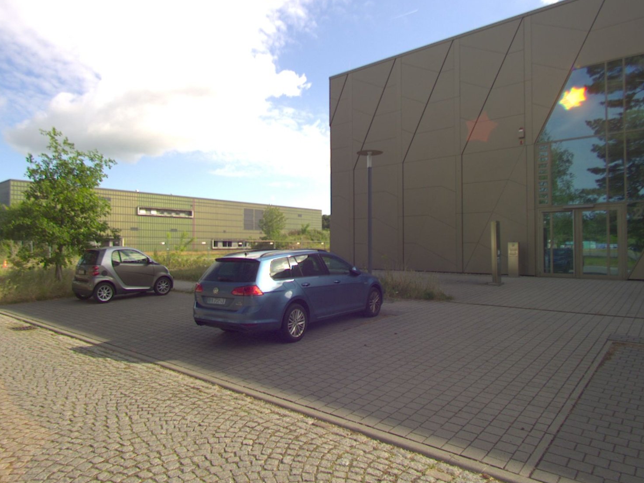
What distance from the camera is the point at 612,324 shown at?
315 inches

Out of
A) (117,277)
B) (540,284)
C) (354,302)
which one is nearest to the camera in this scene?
(354,302)

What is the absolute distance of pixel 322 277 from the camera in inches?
306

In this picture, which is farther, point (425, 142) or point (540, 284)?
point (425, 142)

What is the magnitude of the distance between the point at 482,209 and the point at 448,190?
1625 millimetres

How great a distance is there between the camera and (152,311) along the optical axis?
10.4 metres

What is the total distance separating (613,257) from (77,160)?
1903 cm

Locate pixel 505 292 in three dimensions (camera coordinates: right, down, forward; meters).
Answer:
(5.22, 1.40, 12.76)

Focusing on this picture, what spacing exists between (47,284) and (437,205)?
15.4 m

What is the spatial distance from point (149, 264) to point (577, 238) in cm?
1465

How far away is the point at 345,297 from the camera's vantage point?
26.8ft

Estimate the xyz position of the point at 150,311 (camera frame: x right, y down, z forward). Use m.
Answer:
(-4.19, 1.66, 10.41)

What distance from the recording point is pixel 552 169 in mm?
16594

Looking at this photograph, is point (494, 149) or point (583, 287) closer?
point (583, 287)

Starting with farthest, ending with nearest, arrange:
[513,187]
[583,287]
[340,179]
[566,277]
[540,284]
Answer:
[340,179] → [513,187] → [566,277] → [540,284] → [583,287]

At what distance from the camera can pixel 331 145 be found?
75.0 feet

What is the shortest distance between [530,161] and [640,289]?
6.18 metres

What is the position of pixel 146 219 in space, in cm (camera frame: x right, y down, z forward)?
(-2947, -365, 7159)

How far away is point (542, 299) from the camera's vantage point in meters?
11.2

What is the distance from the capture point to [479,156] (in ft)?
59.7

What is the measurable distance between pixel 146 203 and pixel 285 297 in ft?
234

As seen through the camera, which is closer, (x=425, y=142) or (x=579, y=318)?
(x=579, y=318)

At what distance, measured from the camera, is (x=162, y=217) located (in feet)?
242
